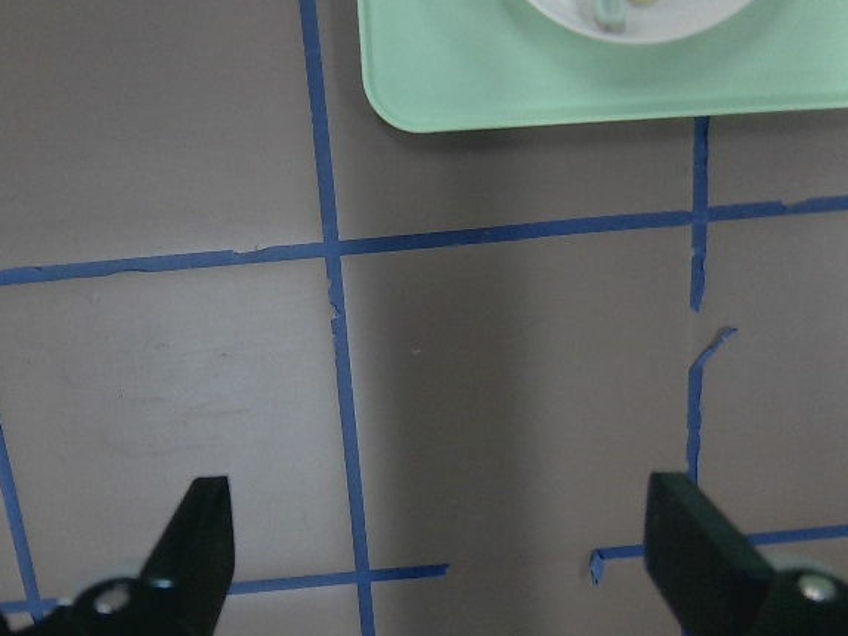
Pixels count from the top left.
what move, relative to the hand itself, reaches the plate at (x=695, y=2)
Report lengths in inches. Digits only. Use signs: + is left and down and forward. (-6.6, -6.9, 11.9)
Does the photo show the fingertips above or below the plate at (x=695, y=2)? below
